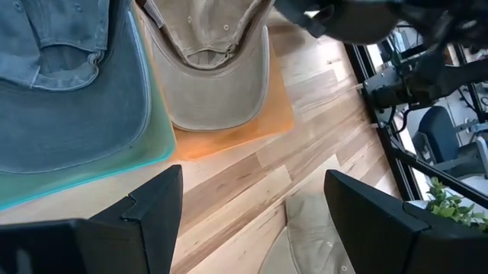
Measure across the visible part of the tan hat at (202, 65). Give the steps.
Physical span ≈ 14.2 cm
Opposite edges: (158, 65), (268, 65)
Apparent span = 268 − 158 = 110 px
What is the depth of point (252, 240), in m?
0.374
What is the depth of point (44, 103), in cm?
23.1
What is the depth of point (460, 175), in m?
2.096
